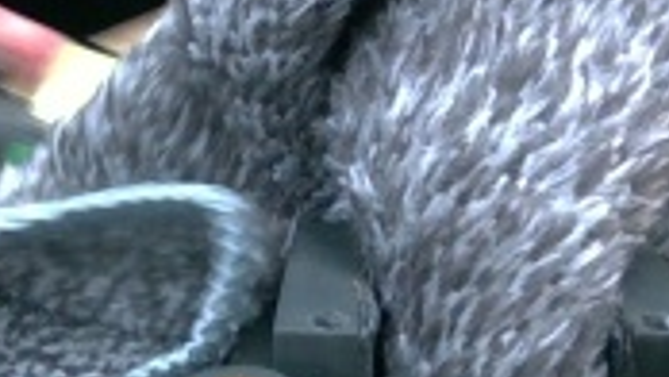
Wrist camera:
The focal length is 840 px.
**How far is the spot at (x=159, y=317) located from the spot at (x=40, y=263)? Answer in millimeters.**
17

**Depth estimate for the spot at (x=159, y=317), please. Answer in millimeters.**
104

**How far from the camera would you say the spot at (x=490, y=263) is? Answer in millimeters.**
77

